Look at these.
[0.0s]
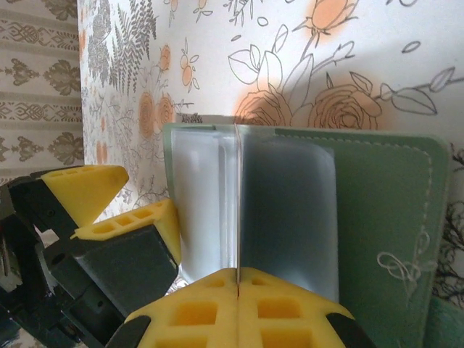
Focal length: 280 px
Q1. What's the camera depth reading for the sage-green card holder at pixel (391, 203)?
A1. Around 7.7cm.

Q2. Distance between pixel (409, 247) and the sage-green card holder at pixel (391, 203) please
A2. Around 1.2cm.

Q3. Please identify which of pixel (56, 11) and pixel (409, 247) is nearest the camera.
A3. Pixel (409, 247).

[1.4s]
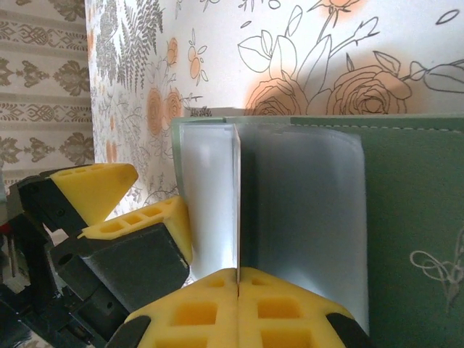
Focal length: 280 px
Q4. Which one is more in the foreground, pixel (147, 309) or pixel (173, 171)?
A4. Pixel (147, 309).

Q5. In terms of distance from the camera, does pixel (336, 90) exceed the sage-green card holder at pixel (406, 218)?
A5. Yes.

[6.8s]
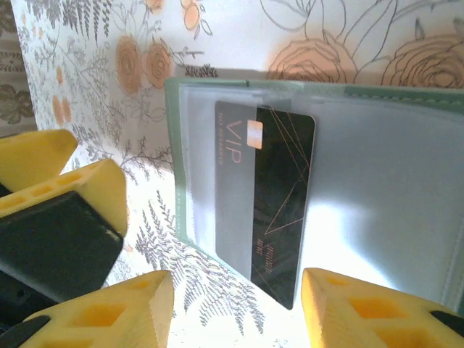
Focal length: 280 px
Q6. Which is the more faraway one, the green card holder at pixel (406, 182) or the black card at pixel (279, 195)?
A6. The black card.

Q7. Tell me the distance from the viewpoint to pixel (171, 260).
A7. Around 22.1cm.

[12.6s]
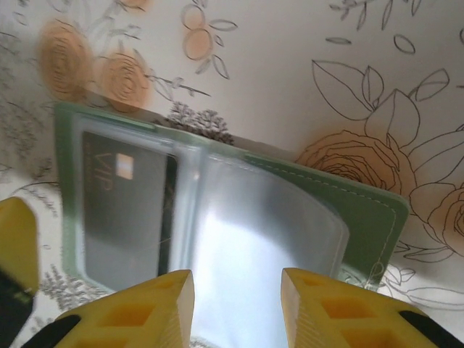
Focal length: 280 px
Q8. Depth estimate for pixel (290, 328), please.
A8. Around 8.3cm.

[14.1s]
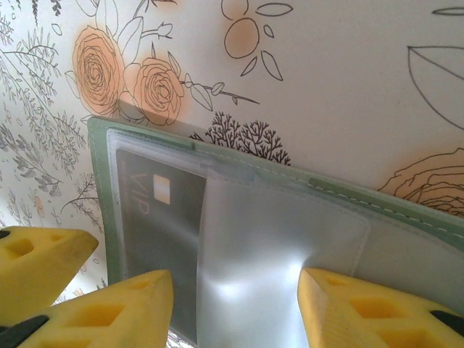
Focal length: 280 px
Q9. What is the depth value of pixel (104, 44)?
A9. Around 12.3cm.

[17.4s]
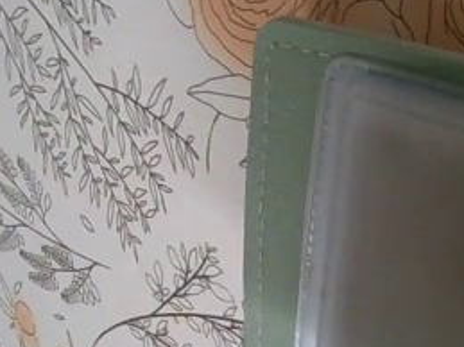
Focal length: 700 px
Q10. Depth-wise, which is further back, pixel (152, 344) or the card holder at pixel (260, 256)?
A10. Pixel (152, 344).

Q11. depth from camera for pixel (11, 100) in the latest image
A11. Around 18.5cm.

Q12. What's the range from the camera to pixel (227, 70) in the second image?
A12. Around 14.2cm.

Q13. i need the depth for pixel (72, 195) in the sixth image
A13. Around 17.3cm.

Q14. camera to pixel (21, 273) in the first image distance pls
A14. Around 15.3cm.

